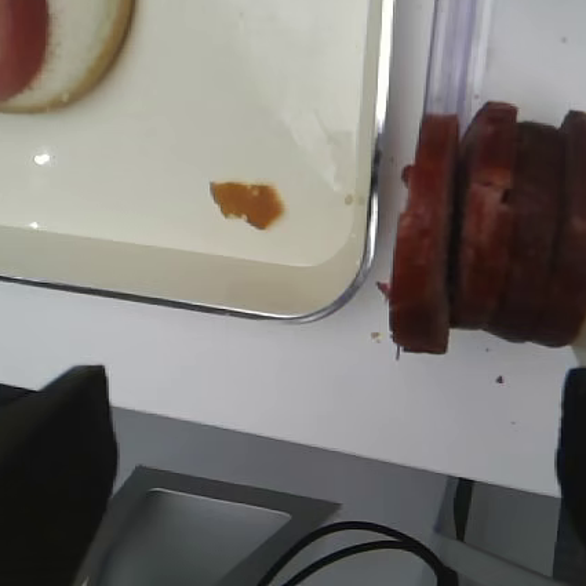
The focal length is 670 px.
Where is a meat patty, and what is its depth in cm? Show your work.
Pixel: (418, 290)
Opposite edges: (417, 352), (429, 115)
Size in the image = sqrt((429 - 417)**2 + (352 - 115)**2) = 237 px
True size ~ 5.7 cm
Distance from the camera = focal length * true size / size in the image = 670 * 5.7 / 237 = 16.1 cm
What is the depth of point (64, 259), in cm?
23.6
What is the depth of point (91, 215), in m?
0.24
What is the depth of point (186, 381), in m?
0.26
